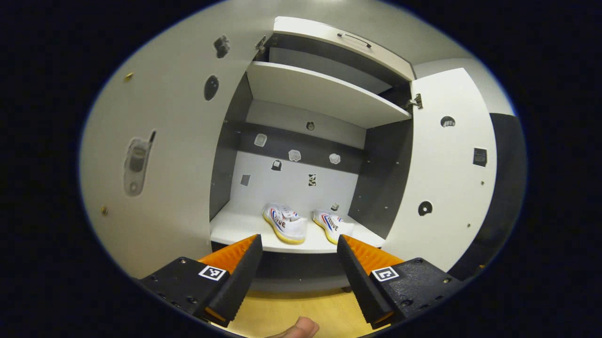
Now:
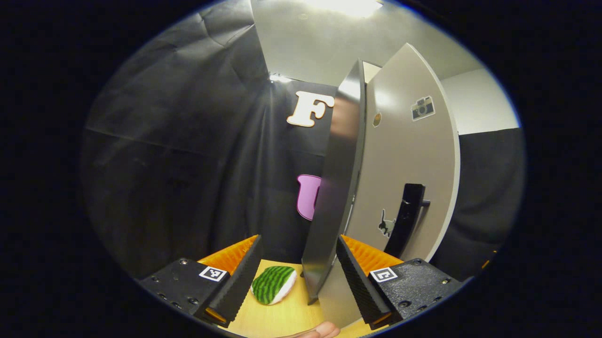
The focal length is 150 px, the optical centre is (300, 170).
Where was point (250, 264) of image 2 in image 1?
on the gripper
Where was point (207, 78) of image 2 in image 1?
out of view
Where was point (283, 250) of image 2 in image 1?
hidden
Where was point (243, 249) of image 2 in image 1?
on the gripper
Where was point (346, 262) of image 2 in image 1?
on the gripper
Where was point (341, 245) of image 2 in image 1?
on the gripper
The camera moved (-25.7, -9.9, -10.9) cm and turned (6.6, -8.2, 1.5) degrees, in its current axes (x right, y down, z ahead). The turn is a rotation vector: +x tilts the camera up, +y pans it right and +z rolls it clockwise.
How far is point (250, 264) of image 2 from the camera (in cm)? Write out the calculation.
Same point in image 1: it moves with the camera, so can't triangulate
Depth ≈ 9.7 cm
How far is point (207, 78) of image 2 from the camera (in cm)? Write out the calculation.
Same point in image 1: out of view, so can't triangulate
Depth ≈ 31.1 cm
